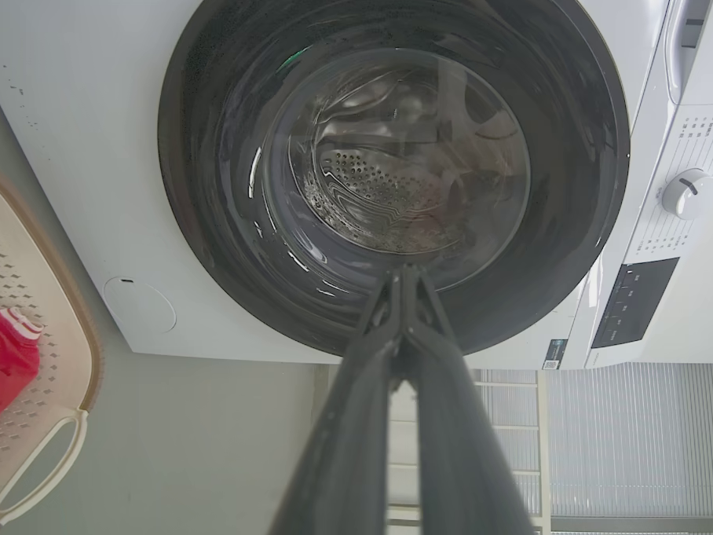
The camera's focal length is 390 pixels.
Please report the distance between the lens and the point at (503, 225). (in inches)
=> 18.0 inches.
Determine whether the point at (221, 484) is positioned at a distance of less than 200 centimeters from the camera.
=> Yes.
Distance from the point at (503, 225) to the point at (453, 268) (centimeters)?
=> 9.4 centimeters.
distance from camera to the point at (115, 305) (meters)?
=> 0.643 meters.
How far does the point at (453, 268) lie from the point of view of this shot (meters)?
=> 0.518 meters.
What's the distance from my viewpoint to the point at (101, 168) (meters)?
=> 0.498 meters.
